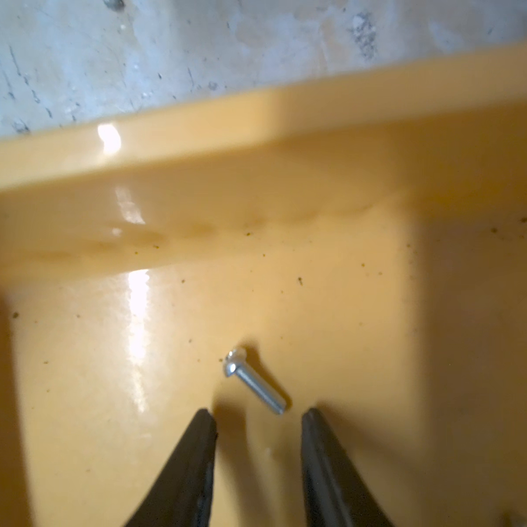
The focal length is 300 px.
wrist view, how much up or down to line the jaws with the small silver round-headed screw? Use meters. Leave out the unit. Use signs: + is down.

-0.012

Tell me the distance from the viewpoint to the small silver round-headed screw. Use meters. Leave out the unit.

0.095

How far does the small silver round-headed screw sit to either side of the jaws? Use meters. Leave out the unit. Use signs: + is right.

0.004

